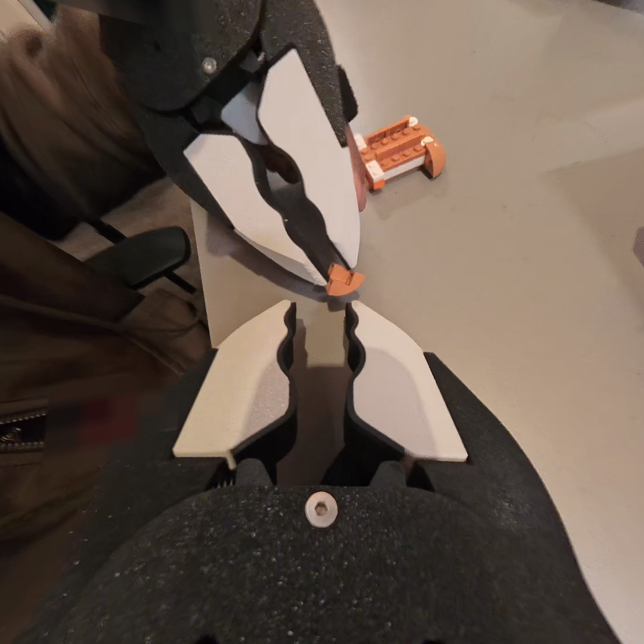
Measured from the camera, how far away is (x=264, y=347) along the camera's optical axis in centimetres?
9.5

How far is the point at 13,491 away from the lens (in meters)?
0.143

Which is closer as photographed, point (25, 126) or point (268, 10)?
point (268, 10)

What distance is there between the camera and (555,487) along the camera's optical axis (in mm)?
122

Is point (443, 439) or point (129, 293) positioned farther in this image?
point (129, 293)

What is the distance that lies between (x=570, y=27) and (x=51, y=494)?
0.494 meters

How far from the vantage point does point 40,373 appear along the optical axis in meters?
0.176

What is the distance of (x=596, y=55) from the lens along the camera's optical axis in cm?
20.2

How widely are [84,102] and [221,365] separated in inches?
10.04

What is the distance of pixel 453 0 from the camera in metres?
0.264

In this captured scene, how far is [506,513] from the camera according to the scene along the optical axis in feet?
0.176

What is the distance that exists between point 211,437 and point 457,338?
13.9 centimetres

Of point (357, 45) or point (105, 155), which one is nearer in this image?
point (105, 155)

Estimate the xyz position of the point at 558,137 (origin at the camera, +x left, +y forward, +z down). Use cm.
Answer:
(-16.2, 18.5, -12.6)

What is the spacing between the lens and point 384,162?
0.623ft

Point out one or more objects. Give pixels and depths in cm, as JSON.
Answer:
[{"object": "black chair", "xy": [139, 258], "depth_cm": 37.8}]

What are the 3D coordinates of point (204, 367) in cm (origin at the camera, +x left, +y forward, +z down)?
(3.7, 8.6, 1.5)

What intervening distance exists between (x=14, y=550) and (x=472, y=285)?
289 millimetres
